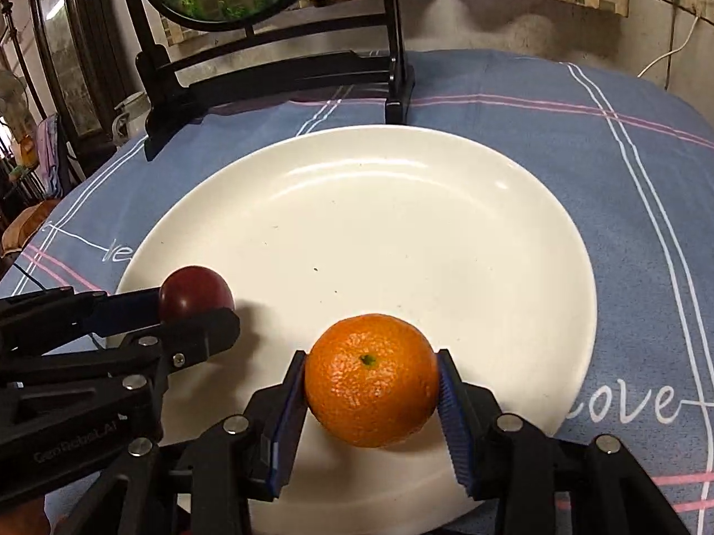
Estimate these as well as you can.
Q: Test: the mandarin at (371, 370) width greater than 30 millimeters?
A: Yes
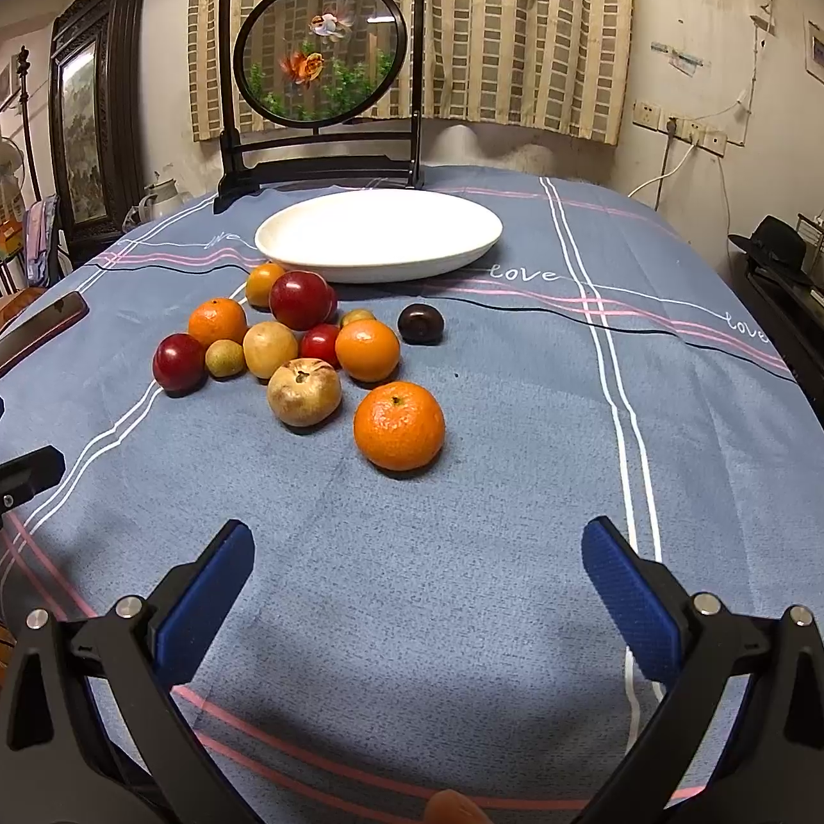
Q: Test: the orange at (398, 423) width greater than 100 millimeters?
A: No
